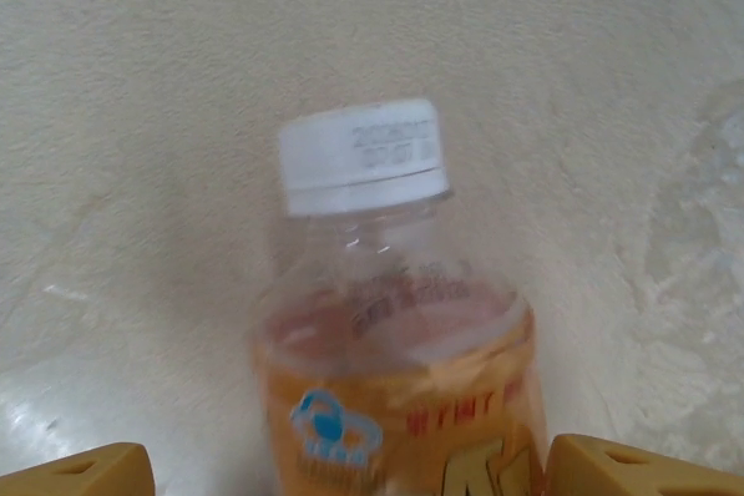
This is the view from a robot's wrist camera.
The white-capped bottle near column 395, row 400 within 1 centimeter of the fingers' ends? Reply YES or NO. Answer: NO
